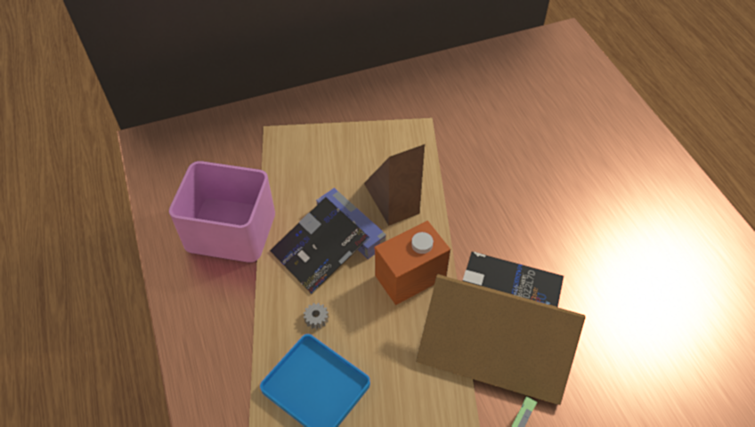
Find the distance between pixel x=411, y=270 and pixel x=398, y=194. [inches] 4.8 inches
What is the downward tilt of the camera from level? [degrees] 54°
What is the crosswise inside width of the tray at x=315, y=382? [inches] 3.4 inches
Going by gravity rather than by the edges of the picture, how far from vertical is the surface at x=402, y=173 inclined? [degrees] 0°
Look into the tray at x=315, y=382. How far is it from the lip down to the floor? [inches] 0.4 inches
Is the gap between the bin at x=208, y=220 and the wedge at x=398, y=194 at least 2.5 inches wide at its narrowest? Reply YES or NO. YES
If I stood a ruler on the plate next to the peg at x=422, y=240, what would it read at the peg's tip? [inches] 0.4 inches
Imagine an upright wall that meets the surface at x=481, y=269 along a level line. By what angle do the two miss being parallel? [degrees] 90°
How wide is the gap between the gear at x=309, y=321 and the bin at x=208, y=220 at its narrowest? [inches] 4.3 inches
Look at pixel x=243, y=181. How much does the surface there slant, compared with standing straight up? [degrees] 0°
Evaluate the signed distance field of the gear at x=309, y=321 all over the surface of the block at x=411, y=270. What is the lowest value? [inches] 3.2 inches
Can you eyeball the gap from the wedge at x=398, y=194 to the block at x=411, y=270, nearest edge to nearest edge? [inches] 2.3 inches
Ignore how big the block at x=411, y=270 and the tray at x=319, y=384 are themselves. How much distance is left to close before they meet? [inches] 4.0 inches
